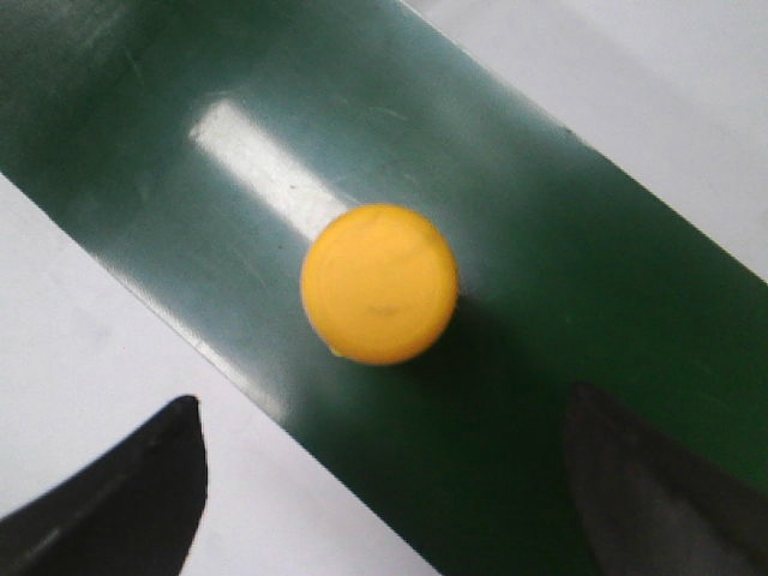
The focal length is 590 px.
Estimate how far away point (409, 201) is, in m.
0.212
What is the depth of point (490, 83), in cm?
21.2
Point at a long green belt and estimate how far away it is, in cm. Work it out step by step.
Location: (148, 113)
Edge pixels: (260, 406), (509, 90)
Size in pixels = sqrt((509 - 260)^2 + (406 - 90)^2) = 402 px
True size: about 14.3 cm
Distance from the camera = focal length * true size / size in pixels = 590 * 14.3 / 402 = 21.0 cm
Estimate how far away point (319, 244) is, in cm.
13.2
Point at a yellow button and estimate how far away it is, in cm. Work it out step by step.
Location: (379, 276)
Edge pixels: (379, 204), (379, 364)
Size in pixels = 364 - 204 = 160 px
True size: about 3.5 cm
Distance from the camera = focal length * true size / size in pixels = 590 * 3.5 / 160 = 12.9 cm
